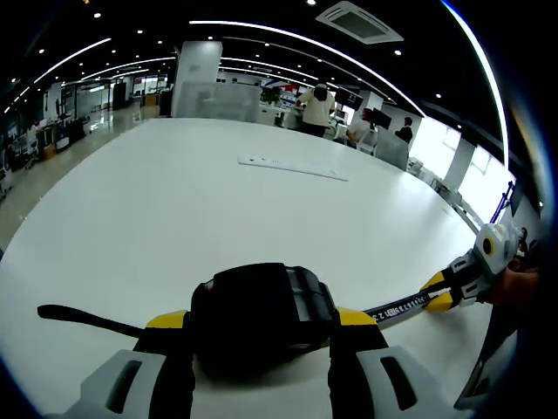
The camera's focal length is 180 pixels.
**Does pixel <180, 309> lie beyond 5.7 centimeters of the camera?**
Yes.

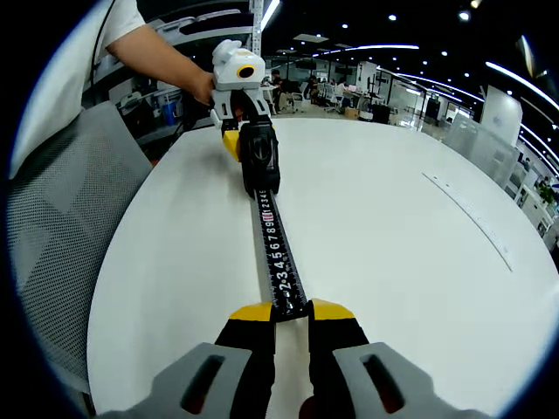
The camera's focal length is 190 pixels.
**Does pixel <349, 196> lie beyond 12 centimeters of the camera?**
Yes.

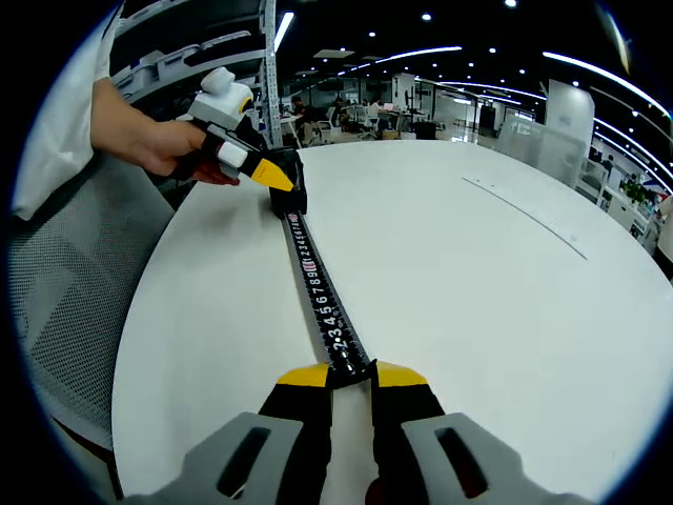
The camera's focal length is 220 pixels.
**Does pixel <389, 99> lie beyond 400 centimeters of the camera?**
Yes.

